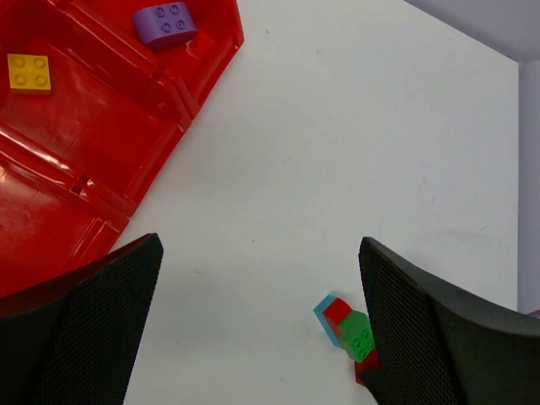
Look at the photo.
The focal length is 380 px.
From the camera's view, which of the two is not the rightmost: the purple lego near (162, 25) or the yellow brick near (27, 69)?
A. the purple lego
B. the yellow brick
B. the yellow brick
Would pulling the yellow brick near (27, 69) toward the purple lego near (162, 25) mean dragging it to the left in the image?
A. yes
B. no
B. no
